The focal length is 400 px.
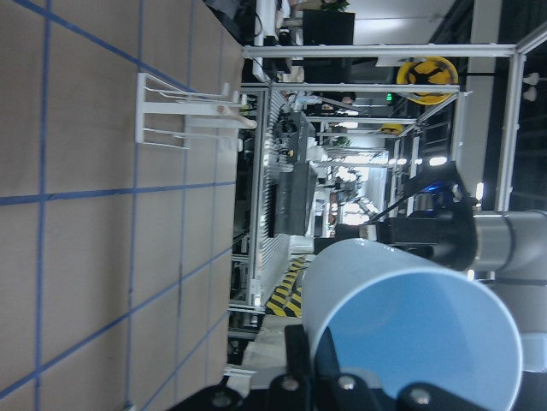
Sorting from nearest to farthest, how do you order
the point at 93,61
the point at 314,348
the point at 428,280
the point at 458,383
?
the point at 314,348, the point at 458,383, the point at 428,280, the point at 93,61

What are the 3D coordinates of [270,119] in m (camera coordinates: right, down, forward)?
(-0.028, -0.453, 2.050)

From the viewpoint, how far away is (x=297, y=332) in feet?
0.492

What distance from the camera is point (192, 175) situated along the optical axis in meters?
1.047

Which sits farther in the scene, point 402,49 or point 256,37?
point 256,37

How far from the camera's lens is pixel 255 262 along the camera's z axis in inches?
75.62

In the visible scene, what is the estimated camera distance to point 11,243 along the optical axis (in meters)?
0.484

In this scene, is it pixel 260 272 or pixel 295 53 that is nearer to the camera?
pixel 295 53

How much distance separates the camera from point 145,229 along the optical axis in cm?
82.0

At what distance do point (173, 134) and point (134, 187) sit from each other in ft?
0.582

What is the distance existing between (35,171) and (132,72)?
0.296 metres

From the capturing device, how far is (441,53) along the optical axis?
1270 millimetres

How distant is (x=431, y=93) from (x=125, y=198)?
1689mm

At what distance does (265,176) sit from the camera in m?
2.005

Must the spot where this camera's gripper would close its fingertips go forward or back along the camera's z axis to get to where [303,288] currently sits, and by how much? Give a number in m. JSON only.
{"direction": "forward", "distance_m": 0.032}

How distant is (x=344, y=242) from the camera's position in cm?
20.7

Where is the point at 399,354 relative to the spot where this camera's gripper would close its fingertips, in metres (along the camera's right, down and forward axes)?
(0.047, 0.013, 0.031)

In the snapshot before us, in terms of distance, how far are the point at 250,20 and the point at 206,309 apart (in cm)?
110.9

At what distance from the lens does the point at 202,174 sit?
3.694ft

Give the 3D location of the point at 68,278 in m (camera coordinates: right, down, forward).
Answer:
(-0.309, 0.107, 0.592)

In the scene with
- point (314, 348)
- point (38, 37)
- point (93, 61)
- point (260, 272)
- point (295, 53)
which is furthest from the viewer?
point (260, 272)

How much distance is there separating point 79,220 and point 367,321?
21.04 inches

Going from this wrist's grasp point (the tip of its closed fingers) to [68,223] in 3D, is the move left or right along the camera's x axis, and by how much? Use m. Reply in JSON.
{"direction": "left", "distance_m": 0.319}

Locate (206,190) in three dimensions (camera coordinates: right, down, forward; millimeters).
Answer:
(-203, -49, 1158)

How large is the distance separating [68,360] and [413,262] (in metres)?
0.624

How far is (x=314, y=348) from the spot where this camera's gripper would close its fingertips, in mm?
28

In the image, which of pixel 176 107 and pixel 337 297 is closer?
pixel 337 297
